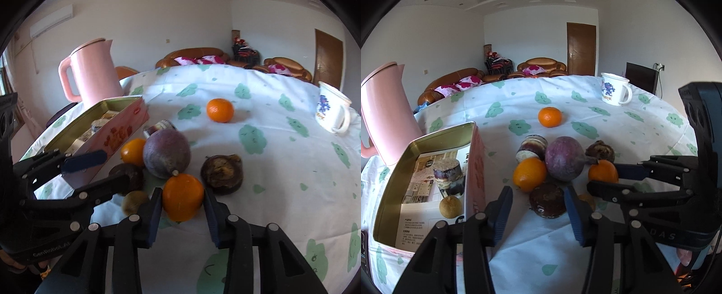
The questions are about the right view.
(1) 3 cm of clearance, enough for the lone orange at (550,117)?
Solution: no
(2) From the camera, how far is the pink tin box at (473,158)? Give it in cm. Answer in a sentence.
Solution: The depth is 15.0 cm.
